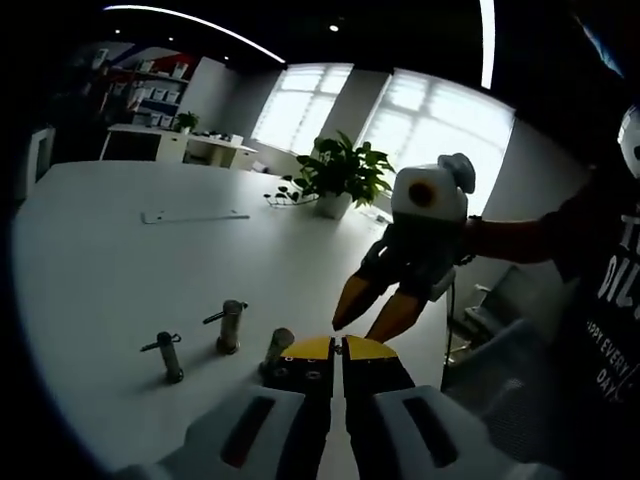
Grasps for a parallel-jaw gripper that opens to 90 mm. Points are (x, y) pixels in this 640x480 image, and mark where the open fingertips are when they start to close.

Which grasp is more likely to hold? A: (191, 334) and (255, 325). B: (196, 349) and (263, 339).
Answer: A

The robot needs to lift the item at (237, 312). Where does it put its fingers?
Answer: [[205, 313], [249, 345]]

